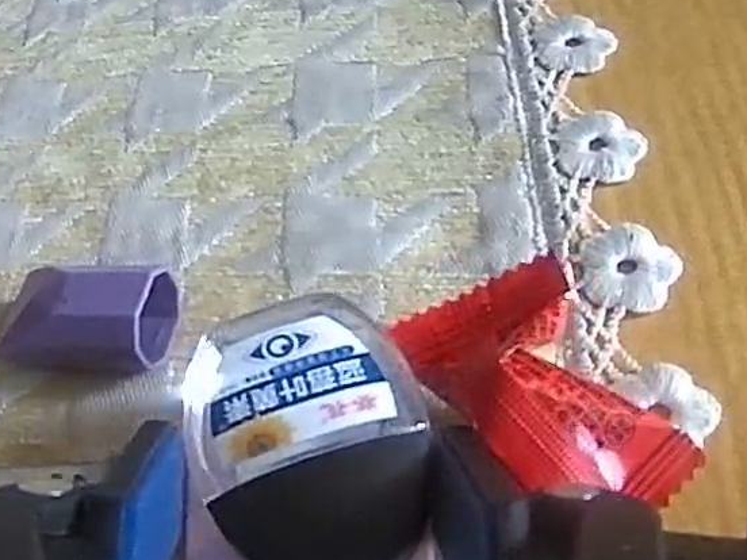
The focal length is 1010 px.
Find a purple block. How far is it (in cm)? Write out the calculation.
Location: (73, 317)
Edges: (87, 267), (87, 371)
Size in pixels = 371 - 267 = 104 px
True size ≈ 2.1 cm
Depth = focal length · true size / size in pixels = 1010 · 2.1 / 104 = 20.4 cm
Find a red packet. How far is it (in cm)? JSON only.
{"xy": [554, 426], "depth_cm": 15.3}
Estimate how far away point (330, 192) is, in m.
0.225
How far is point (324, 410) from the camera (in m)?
0.132
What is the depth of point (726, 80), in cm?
22.3
